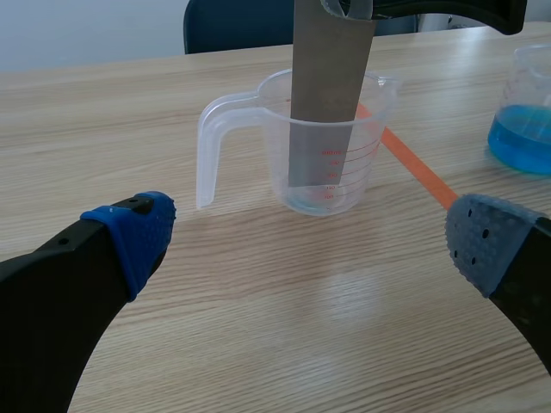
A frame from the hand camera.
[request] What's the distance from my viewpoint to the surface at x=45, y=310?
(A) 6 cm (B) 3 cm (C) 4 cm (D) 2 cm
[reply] A
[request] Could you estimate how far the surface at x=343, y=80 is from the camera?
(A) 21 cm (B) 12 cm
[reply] A
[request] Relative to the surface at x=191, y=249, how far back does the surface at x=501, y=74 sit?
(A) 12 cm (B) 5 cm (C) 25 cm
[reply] C
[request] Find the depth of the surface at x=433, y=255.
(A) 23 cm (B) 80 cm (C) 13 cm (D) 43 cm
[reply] A
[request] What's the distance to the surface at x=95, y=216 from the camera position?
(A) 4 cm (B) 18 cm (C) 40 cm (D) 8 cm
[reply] D
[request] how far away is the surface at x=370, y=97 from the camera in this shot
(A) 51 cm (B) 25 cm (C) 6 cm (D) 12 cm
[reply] B
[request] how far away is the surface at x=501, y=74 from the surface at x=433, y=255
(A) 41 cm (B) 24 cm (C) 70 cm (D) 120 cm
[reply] A
